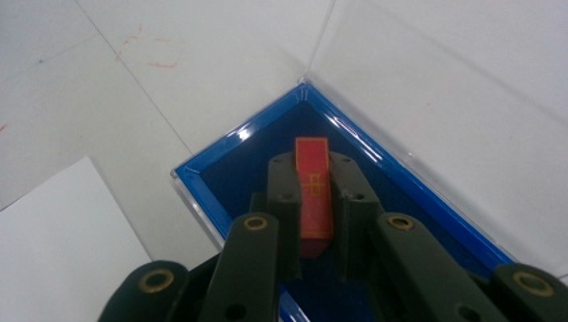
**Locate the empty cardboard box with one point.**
I can't find the empty cardboard box in this picture.

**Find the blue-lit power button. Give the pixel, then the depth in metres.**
This photo doesn't show any blue-lit power button.

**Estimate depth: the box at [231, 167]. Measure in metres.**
0.14 m.

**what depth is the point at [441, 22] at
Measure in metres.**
0.20 m.

